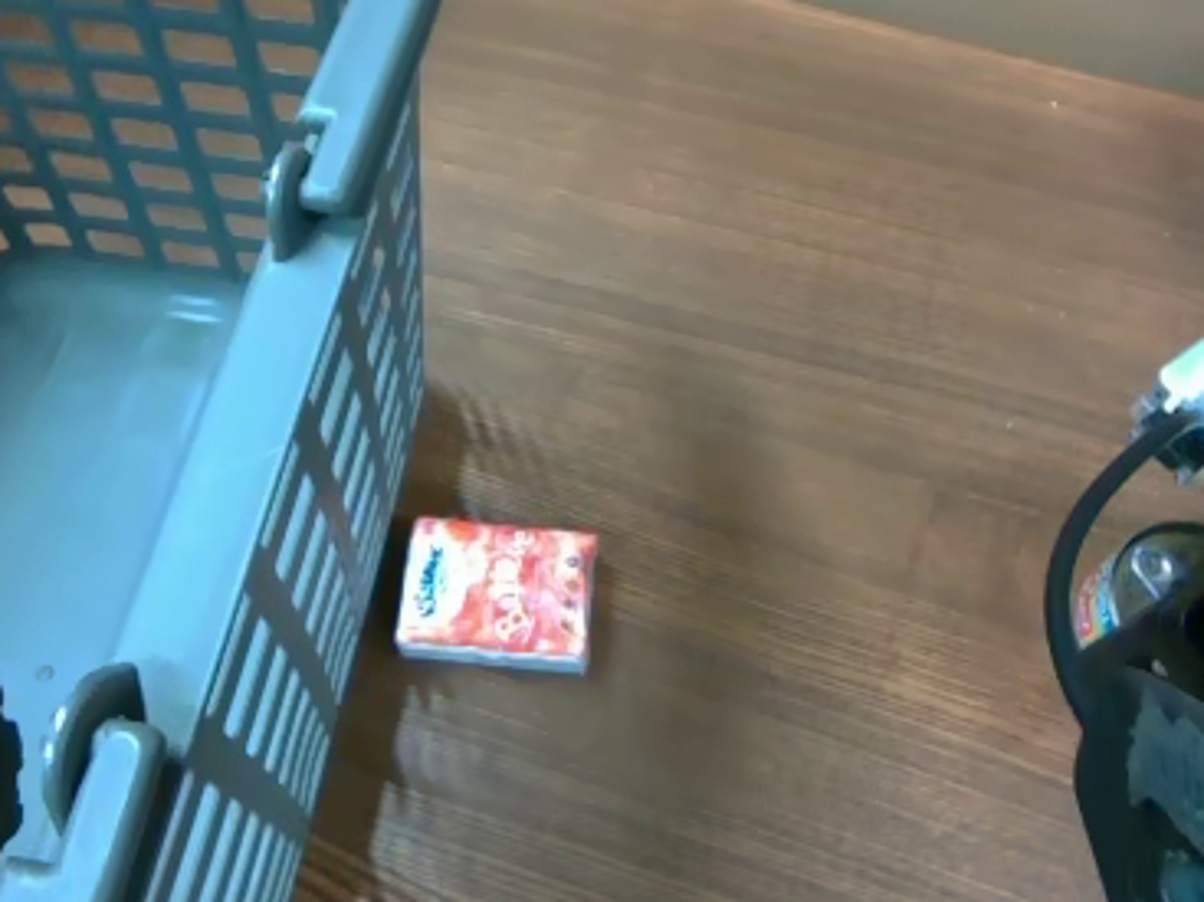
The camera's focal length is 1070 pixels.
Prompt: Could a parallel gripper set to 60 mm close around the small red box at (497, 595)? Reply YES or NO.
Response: NO

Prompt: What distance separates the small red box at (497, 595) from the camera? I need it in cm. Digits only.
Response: 40.8

